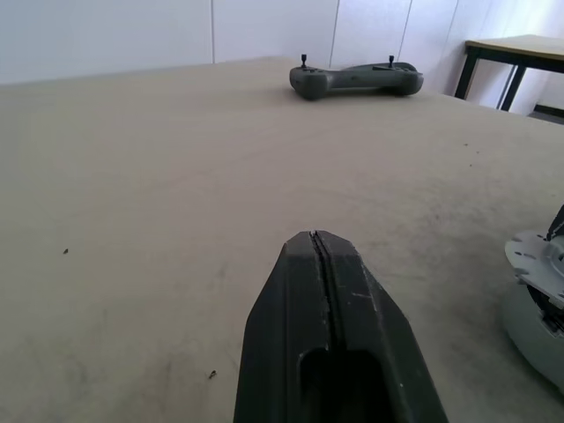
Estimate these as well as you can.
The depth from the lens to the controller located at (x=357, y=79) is 50 centimeters.
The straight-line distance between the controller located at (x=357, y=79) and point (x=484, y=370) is 44 centimeters.
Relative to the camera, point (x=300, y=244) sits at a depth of 8 centimeters.
